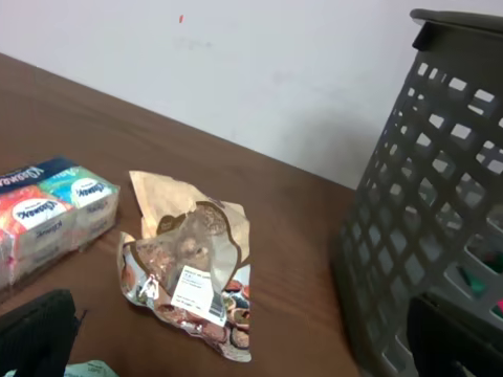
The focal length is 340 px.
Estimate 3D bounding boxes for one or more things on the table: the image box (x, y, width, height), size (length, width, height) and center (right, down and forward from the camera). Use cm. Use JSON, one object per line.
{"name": "brown snack bag", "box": [117, 172, 133, 189], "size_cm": [19.1, 13.3, 4.9], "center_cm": [-5.5, 5.7, 32.5]}

